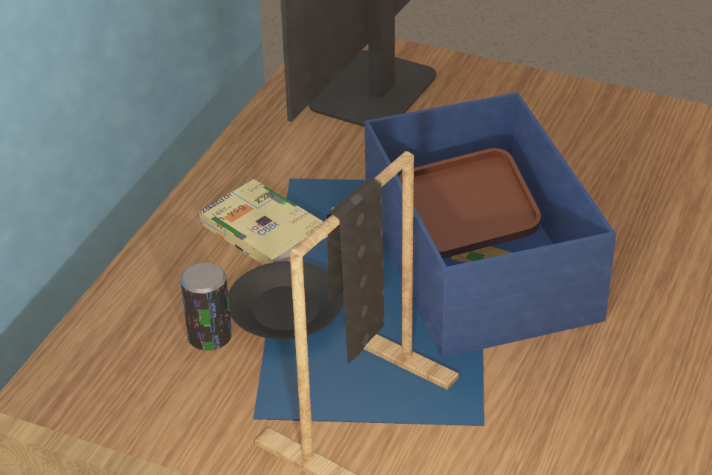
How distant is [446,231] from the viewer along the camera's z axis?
2238 millimetres

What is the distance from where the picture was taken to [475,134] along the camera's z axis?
2.38m

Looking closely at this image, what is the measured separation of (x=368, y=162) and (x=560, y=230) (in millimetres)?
324

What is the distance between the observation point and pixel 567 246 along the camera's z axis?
6.760 feet

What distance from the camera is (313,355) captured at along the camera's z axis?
2.14 meters

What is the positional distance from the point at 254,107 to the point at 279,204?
0.33 m

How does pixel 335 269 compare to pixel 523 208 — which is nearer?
pixel 335 269

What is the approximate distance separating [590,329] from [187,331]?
0.60 m

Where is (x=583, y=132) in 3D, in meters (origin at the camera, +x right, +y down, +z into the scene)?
(0.401, -0.185, 2.562)

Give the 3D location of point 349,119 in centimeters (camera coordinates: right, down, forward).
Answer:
(-1.1, -21.1, 259.1)

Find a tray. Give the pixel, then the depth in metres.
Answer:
[474, 202], 2.272 metres

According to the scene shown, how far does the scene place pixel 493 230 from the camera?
7.330ft

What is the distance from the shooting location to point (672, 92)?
418.5 cm

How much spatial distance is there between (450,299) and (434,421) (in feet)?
0.57

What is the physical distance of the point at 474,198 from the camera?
7.472ft

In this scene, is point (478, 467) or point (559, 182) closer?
point (478, 467)

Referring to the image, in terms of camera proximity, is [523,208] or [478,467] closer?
[478,467]

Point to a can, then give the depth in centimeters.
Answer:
(206, 306), 209.0 centimeters

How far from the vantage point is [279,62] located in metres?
4.34
